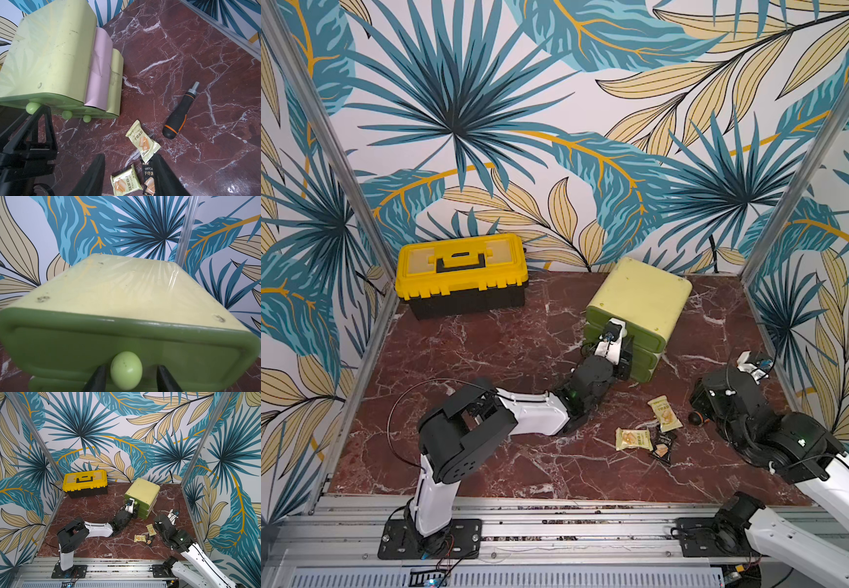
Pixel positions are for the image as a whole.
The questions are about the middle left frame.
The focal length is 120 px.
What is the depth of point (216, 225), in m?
0.467
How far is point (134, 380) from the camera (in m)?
0.080
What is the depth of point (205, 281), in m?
0.532
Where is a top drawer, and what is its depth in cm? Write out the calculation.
Position in the image: (126, 342)
Endpoints: (3, 309), (250, 332)
Apparent span = √((250 − 3)² + (332 − 309)²) = 248 px
Real span ≈ 17.1 cm
Depth = focal length × real span ÷ apparent span = 120 × 17.1 ÷ 248 = 8.3 cm
